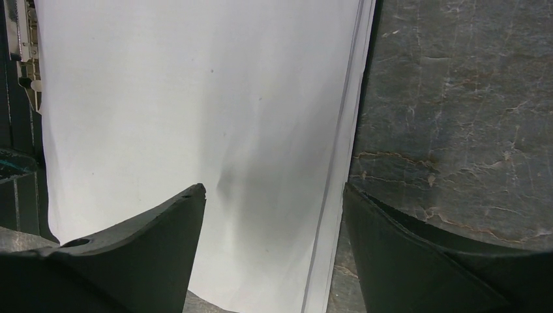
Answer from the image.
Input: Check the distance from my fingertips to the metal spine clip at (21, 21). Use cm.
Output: Roughly 20.8 cm.
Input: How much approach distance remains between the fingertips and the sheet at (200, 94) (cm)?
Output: 5.4 cm from the fingertips.
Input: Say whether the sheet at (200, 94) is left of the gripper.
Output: yep
